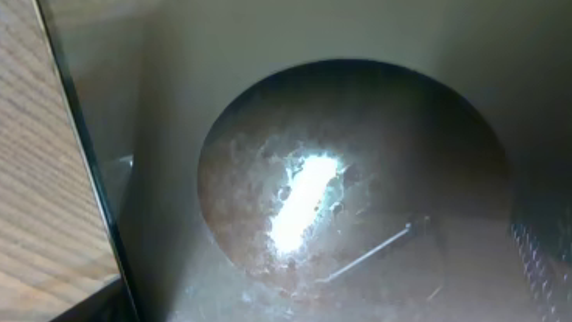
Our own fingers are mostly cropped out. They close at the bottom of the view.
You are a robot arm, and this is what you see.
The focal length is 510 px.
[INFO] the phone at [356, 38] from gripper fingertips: 0.05 metres.
